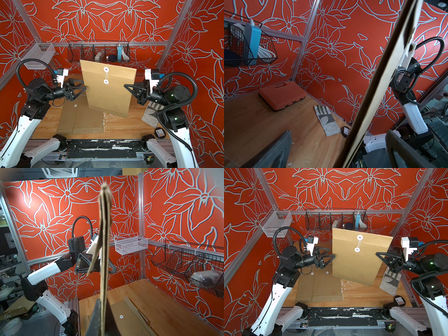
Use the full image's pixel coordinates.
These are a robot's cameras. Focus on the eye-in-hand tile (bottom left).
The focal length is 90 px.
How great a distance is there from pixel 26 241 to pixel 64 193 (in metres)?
0.432

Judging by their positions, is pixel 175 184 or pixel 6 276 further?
pixel 6 276

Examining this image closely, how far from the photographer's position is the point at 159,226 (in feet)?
2.569

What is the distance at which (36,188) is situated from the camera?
57.5 cm

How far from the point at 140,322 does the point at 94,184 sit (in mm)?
966

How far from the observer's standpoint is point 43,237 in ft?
2.148

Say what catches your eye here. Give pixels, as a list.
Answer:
- air vent (59,172)

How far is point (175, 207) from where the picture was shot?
641 millimetres

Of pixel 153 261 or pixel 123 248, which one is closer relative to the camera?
pixel 123 248

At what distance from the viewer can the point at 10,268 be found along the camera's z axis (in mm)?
675

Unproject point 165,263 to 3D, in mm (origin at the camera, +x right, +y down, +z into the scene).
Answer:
(420, 82, 796)

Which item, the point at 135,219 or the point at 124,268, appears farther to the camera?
the point at 124,268

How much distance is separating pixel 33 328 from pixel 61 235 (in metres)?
0.656

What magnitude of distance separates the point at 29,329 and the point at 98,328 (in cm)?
92.3

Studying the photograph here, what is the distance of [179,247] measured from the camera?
0.669 meters

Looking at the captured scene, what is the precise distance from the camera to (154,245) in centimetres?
86.2

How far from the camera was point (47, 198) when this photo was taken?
2.009 feet

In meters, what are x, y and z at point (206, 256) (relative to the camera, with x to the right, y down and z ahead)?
(0.495, 0.020, 0.557)
